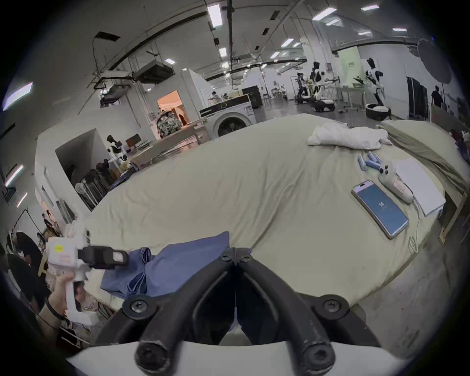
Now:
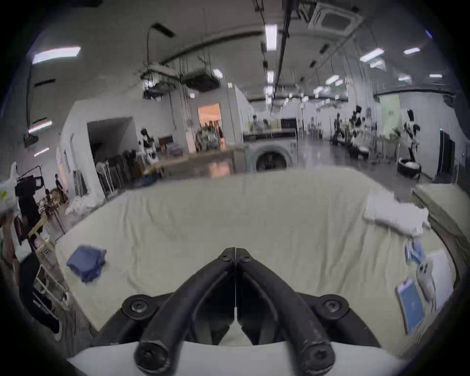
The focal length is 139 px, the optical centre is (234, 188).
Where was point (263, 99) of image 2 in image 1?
[220, 75]
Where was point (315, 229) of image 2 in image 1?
[260, 161]
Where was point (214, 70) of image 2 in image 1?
[166, 60]
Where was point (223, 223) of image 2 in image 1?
[186, 180]
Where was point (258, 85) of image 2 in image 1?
[213, 63]
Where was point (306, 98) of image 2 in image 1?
[264, 64]
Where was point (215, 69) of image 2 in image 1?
[166, 59]
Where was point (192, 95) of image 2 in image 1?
[149, 89]
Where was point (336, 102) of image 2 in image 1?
[297, 63]
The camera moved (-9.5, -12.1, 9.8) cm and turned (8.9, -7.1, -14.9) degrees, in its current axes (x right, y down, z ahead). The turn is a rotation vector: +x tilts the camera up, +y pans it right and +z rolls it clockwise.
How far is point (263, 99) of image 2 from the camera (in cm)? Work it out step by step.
Same point in image 1: (220, 75)
Lens distortion: too large to triangulate
Depth ≈ 653.2 cm
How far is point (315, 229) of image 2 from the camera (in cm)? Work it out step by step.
Same point in image 1: (260, 161)
Lens distortion: too large to triangulate
Depth ≈ 39.4 cm
